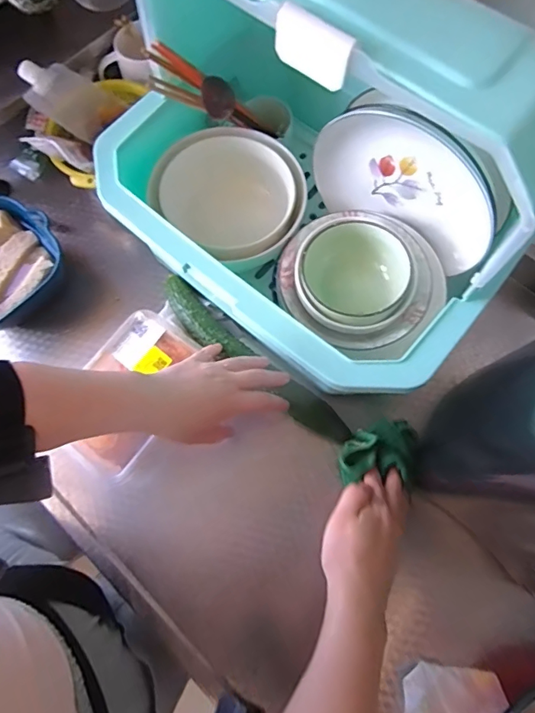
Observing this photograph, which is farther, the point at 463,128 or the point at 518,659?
the point at 518,659

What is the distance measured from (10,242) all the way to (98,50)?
1.002 ft

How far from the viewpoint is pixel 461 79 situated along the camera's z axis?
282mm

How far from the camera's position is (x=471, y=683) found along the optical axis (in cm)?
46.3

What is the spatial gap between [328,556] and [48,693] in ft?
0.738

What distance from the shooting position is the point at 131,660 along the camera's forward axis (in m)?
0.481

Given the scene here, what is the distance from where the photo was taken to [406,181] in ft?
1.482

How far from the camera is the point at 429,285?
1.472 feet

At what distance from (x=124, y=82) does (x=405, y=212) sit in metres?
0.432

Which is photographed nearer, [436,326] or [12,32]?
[436,326]

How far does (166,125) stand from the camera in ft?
1.639

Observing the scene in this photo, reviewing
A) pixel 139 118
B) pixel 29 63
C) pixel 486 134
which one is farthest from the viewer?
pixel 29 63

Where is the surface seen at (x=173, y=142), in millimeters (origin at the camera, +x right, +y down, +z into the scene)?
(-109, -252, 518)

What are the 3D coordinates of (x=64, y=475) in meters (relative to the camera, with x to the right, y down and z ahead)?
(-0.232, 0.134, 0.540)

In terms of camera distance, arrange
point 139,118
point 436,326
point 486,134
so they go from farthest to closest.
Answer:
point 139,118
point 436,326
point 486,134

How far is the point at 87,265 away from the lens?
2.019 ft

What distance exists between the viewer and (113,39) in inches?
24.37

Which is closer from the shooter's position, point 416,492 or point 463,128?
point 463,128

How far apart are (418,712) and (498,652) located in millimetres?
133

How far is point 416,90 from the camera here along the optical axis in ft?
0.935

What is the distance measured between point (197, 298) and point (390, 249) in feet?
0.775

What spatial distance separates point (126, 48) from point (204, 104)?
31.1 centimetres

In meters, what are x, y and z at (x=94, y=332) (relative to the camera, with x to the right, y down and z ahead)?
(-0.222, -0.034, 0.593)
